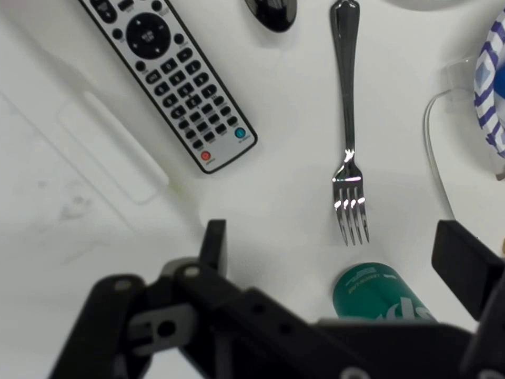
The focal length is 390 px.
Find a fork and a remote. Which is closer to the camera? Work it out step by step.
Fork: at (348, 178), depth ≈ 31.1 cm
Remote: at (140, 24), depth ≈ 25.4 cm
Depths: 25.4 < 31.1
Closer to the camera: remote
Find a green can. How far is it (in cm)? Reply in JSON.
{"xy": [373, 296], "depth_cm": 29.4}
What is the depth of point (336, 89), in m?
0.294
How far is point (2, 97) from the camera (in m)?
0.173
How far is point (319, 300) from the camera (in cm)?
34.7
